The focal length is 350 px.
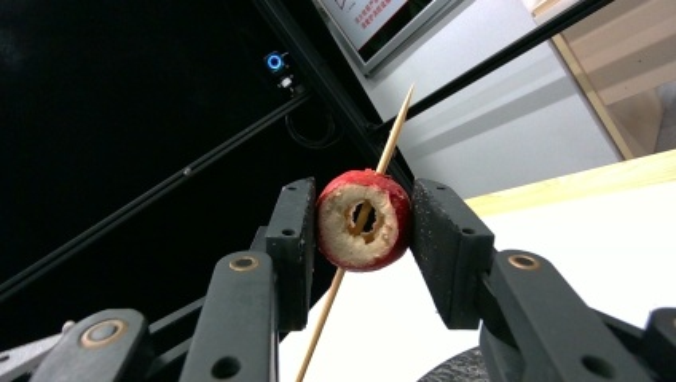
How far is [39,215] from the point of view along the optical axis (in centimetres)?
106.4

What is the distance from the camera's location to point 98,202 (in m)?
1.137

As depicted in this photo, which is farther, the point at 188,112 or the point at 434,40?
the point at 434,40

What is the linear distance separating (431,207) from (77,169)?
135.6 centimetres

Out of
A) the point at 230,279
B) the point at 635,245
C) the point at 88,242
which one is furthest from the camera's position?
the point at 88,242

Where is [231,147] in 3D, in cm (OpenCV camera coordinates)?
(-41.2, -16.9, 135.6)

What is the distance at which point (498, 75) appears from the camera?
4.616ft

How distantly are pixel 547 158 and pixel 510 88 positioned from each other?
0.336 metres

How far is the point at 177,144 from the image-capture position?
1289mm

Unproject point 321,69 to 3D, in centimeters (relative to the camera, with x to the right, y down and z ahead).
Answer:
(-6.9, -53.3, 152.0)

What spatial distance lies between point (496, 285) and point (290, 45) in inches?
62.39

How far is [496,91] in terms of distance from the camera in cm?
144.1

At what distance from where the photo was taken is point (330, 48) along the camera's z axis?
1.574 metres

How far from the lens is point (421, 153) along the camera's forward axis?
1.852 metres

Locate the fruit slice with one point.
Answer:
(364,220)

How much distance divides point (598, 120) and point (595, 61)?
216 millimetres

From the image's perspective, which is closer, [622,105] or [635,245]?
[635,245]

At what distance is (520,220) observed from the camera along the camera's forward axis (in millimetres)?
395
